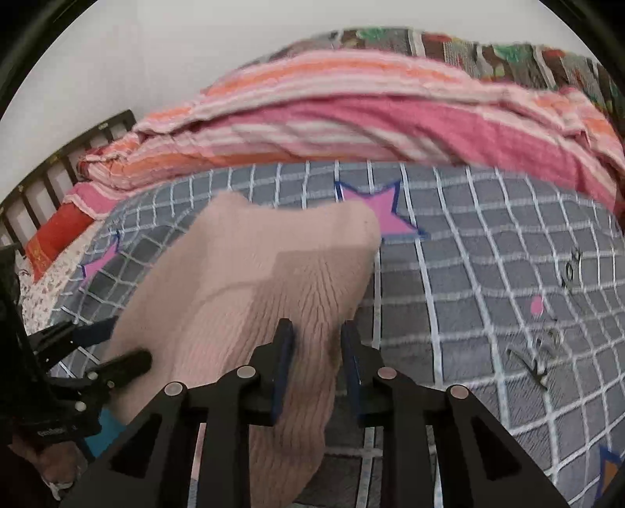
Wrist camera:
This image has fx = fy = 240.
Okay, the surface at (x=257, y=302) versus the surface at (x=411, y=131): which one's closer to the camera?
The surface at (x=257, y=302), by the look of it.

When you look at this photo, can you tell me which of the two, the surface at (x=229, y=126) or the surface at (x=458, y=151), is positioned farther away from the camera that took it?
The surface at (x=229, y=126), by depth.

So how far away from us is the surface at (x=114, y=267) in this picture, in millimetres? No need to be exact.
The surface at (x=114, y=267) sits about 256 mm away.

